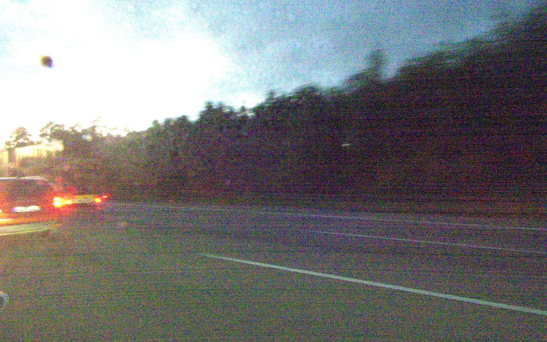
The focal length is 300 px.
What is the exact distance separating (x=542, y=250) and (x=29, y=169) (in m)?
26.3

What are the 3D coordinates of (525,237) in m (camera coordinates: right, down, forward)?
(6.80, 1.74, 8.01)

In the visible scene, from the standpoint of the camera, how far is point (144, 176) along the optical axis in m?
62.1

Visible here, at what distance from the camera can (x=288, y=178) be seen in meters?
34.8

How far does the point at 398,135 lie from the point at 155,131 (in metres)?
47.3

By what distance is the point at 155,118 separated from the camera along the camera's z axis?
61137 millimetres

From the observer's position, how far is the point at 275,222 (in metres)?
11.2

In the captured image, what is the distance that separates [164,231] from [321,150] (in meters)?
33.0

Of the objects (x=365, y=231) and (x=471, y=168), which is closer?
(x=365, y=231)

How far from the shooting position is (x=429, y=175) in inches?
925

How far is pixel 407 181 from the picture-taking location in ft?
84.3

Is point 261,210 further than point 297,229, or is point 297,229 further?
point 261,210

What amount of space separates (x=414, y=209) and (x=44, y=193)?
1487 centimetres

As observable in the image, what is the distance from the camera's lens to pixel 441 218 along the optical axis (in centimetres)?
1223

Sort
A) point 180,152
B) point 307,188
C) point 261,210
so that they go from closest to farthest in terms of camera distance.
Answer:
point 261,210 → point 307,188 → point 180,152

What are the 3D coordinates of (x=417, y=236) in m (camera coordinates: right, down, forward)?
(4.03, 1.76, 8.24)

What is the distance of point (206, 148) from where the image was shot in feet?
165

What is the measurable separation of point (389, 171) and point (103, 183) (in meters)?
22.0

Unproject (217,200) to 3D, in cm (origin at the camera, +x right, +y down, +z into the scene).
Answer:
(-457, 229, 2378)

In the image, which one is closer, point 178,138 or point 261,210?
point 261,210

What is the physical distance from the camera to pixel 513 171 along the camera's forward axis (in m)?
33.5

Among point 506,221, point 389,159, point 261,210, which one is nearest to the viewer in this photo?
point 506,221

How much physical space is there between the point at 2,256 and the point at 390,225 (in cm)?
1068
